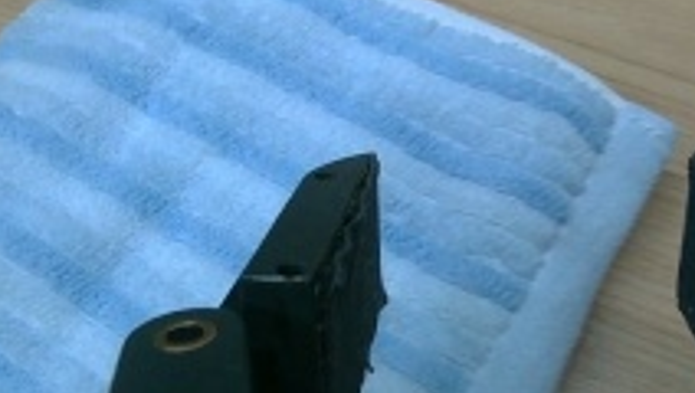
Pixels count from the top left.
**Question:** Which is further off, the point at (247,96) or the point at (624,355)?
**Answer:** the point at (247,96)

**Question:** So how far is the point at (378,103) from the point at (96,286)? A rough figure will do.
**Answer:** 61 millimetres

**Question:** Between the point at (378,103) and the point at (345,332), which is nearer the lens?
**Answer:** the point at (345,332)

